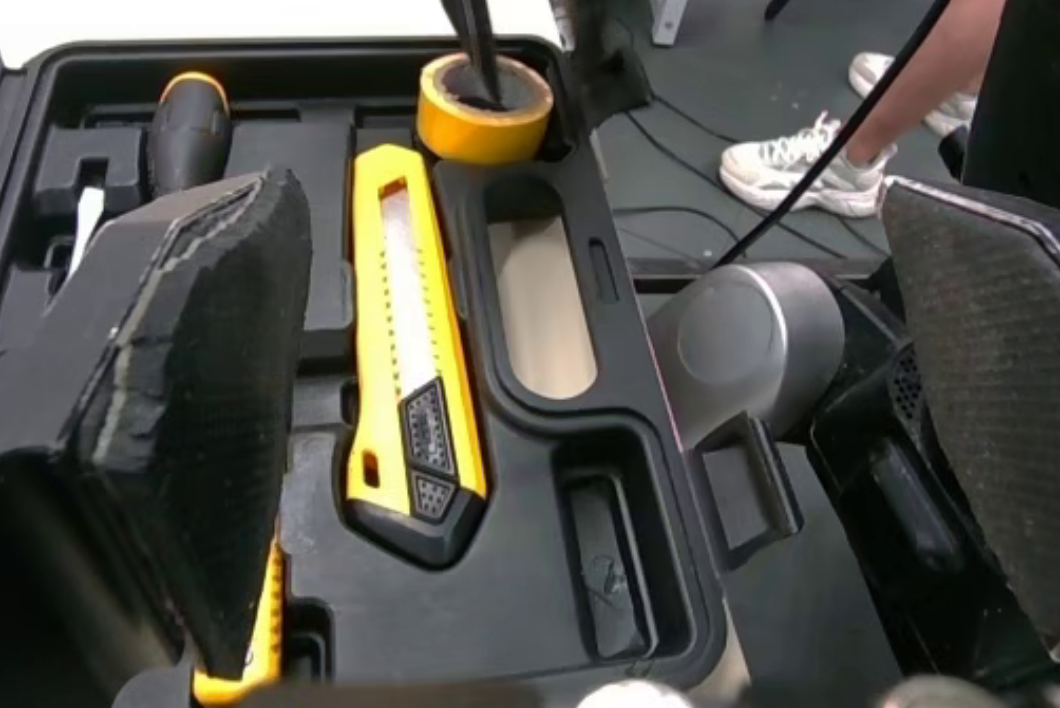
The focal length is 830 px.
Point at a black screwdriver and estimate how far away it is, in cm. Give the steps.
Pixel: (191, 127)
Edges: (149, 136), (231, 130)
Size in pixels = √((231 − 149)² + (136 − 130)²) = 82 px
Actual size ≈ 2.6 cm
Depth = focal length × actual size / size in pixels = 830 × 2.6 / 82 = 26.3 cm
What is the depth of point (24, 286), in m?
0.231
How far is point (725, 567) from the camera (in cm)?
20.2
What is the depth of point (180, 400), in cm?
6.2
